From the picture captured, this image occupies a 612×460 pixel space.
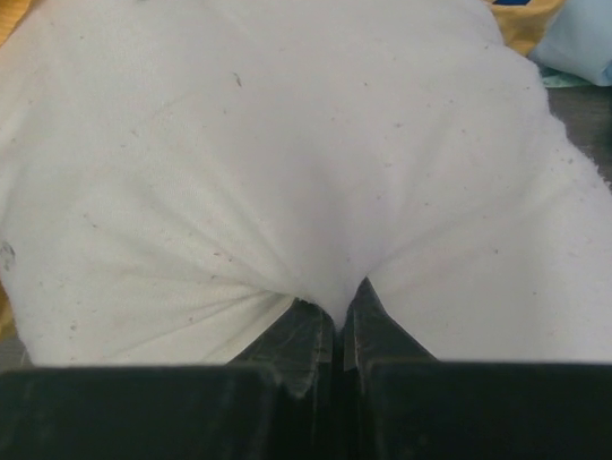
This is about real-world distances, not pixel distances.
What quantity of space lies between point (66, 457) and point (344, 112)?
5.40 inches

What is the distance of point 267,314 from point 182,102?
0.214ft

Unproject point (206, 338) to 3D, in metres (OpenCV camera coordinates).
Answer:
(-0.026, 0.028, 0.132)

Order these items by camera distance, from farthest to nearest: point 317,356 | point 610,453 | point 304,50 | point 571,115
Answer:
point 571,115
point 304,50
point 317,356
point 610,453

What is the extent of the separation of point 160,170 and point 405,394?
0.393ft

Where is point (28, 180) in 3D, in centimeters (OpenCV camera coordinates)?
(-8.4, -1.5, 15.7)

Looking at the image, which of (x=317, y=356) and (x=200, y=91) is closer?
(x=317, y=356)

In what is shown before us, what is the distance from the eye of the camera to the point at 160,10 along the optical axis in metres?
0.159

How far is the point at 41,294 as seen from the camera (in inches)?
5.97

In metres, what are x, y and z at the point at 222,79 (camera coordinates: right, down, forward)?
(-0.025, -0.045, 0.150)

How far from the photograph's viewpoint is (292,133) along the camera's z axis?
5.86 inches

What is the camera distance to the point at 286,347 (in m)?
0.089

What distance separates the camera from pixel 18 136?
0.529ft

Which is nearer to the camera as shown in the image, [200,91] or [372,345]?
[372,345]

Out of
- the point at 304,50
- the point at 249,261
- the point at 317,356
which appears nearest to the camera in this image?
the point at 317,356

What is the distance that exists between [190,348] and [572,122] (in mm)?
375

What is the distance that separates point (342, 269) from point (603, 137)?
0.347 m

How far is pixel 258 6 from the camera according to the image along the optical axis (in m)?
0.165

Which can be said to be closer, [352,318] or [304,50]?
[352,318]

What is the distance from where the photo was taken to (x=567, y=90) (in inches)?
15.52

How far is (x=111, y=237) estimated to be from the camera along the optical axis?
0.140 meters

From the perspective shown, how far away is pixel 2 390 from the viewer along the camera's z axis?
36 mm

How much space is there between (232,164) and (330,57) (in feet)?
0.178
